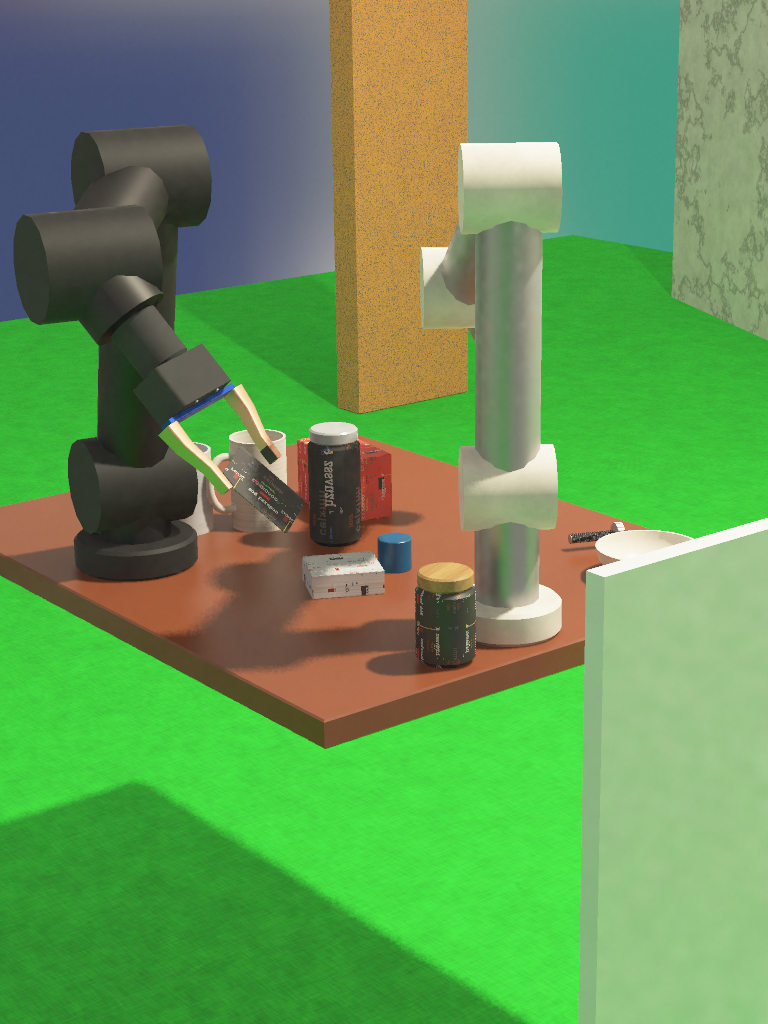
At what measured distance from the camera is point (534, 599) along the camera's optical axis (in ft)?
6.647

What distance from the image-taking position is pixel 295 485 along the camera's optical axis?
2.569m

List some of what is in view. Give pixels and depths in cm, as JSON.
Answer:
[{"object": "cylinder", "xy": [395, 552], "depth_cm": 222.0}, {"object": "card", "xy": [264, 489], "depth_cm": 194.2}]

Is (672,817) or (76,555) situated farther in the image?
(76,555)

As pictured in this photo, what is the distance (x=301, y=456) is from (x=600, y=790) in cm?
103.6

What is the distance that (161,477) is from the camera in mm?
2209

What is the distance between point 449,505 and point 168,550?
0.418 m

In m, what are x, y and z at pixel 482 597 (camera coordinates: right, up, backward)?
(0.101, -0.088, -2.024)

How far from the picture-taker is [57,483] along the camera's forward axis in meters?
4.838

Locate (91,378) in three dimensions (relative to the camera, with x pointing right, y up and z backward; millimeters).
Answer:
(-876, 400, -5903)

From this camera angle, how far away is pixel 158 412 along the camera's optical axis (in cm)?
192.1

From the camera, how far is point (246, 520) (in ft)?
7.803

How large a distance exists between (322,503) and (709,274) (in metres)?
4.570

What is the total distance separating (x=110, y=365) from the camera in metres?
2.148

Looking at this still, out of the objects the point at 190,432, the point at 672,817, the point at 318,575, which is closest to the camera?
the point at 672,817

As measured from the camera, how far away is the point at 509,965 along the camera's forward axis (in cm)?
262.5

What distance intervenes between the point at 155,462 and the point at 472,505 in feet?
1.379

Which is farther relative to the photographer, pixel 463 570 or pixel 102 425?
pixel 102 425
